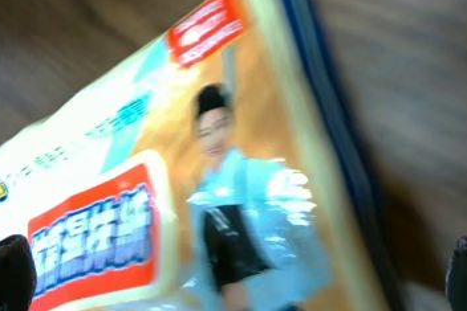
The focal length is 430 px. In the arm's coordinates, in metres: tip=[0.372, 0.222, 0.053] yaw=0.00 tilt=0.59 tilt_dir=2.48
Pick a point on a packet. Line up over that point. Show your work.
Packet: at (185, 195)
Where the gripper would land: (323, 190)
Offset right in the image: about -0.037 m
Offset up in the image: about 0.001 m
Image right, in the arm's axes = (cos(yaw), sin(yaw)) = (cos(0.00), sin(0.00)) = (1.000, 0.000)
Image up, in the arm's axes = (-sin(yaw), cos(yaw)) = (0.000, 1.000)
Move = offset right * image right + offset up * image up = -0.037 * (1.000, 0.000) + 0.001 * (0.000, 1.000) = (-0.037, 0.001) m
New position = tip + move = (0.372, 0.222) + (-0.037, 0.001) = (0.335, 0.223) m
Distance to move = sqrt((-0.037)^2 + 0.001^2) = 0.037 m
Lined up to begin with (within 0.02 m)? 0.037 >= 0.02, so no
